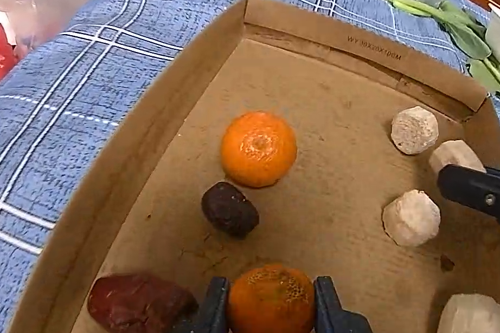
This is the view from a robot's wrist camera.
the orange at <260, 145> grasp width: 3.6 cm
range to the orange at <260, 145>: 14.8 cm
